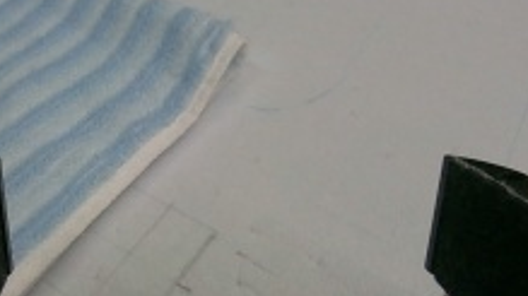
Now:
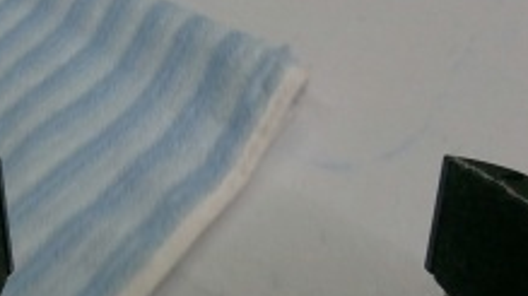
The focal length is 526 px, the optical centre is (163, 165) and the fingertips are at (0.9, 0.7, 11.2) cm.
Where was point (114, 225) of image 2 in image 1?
[85, 147]
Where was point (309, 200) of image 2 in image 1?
[247, 132]
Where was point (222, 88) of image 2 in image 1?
[177, 50]
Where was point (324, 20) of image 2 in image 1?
[260, 2]
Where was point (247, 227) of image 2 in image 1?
[196, 151]
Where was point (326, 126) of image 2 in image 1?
[260, 80]
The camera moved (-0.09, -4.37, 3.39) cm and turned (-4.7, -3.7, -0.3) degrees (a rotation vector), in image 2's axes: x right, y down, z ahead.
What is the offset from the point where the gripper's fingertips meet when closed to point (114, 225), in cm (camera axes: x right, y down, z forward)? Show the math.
Match in image 1: (85, 147)
Lens distortion: small
Corrected for the turn = (85, 147) rotated by (4.7, 3.7, 0.3) degrees = (119, 104)
Disparity in y = 104 - 225 = -121 px
Pixels from centre = 104 - 165 = -61 px
Depth = (focal length * move down - pixels from centre * move ahead) / disparity = (526 * (-4.37) - (-61) * 3.39) / (-121) = (-2298.62 - (-206.79)) / (-121) = -2091.83 / (-121) = 17.3 cm
Right of the camera = (x - centre x) * depth / focal length = (114 - 163) * 17.3 / 526 = -1.6 cm
Down from the camera = (y - centre y) * depth / focal length = (225 - 165) * 17.3 / 526 = 2.0 cm
From the fingertips = (right, down, depth) - fingertips = (-1.6, 2.0, 17.3) - (0.9, 0.7, 11.2) = (-2.5, 1.3, 6.1) cm
Between the fingers? no
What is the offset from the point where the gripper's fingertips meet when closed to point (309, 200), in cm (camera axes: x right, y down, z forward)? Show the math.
Match in image 1: (247, 132)
Lens distortion: small
Corrected for the turn = (247, 132) rotated by (4.7, 3.7, 0.3) degrees = (283, 88)
Disparity in y = 88 - 200 = -112 px
Pixels from centre = 88 - 165 = -77 px
Depth = (focal length * move down - pixels from centre * move ahead) / disparity = (526 * (-4.37) - (-77) * 3.39) / (-112) = (-2298.62 - (-261.03)) / (-112) = -2037.59 / (-112) = 18.2 cm
Right of the camera = (x - centre x) * depth / focal length = (309 - 163) * 18.2 / 526 = 5.1 cm
Down from the camera = (y - centre y) * depth / focal length = (200 - 165) * 18.2 / 526 = 1.2 cm
From the fingertips = (right, down, depth) - fingertips = (5.1, 1.2, 18.2) - (0.9, 0.7, 11.2) = (4.2, 0.5, 7.0) cm
Between the fingers? no
